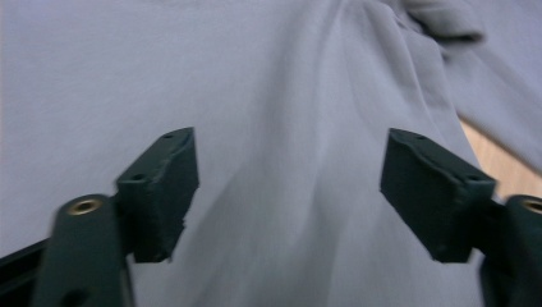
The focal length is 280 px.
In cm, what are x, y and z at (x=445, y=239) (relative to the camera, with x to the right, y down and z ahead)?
(4.8, 2.4, 7.6)

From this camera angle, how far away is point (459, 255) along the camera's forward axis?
7.7cm

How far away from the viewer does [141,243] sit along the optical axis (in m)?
0.076

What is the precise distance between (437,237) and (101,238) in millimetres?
86

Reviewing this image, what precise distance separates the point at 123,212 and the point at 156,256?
0.051ft

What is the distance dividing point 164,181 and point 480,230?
0.281 ft

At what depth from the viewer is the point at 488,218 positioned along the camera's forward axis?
0.232ft

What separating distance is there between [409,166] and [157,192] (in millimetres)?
77

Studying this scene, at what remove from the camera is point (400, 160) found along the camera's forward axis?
95mm

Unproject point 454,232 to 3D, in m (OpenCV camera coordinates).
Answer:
(0.050, 0.021, 0.074)

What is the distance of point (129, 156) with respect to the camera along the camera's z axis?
0.166m

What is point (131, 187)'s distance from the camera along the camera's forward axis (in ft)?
0.229

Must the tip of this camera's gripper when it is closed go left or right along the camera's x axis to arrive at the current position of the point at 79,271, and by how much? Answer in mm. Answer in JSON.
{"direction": "left", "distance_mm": 46}

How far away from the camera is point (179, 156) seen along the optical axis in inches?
3.41

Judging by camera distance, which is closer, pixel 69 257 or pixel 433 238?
pixel 69 257

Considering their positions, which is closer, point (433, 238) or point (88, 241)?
point (88, 241)

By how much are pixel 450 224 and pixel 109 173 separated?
0.166 m

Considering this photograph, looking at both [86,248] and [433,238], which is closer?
[86,248]

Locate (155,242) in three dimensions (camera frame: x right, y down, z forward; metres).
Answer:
(-0.032, 0.024, 0.076)

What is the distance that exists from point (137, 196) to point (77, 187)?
11.0 centimetres

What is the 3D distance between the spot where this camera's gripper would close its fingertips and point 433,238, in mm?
54

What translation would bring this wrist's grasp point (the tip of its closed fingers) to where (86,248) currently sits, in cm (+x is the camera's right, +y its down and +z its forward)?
(-4.8, 1.8, -5.5)

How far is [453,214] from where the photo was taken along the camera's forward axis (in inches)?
2.87

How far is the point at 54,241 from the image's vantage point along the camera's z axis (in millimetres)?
59
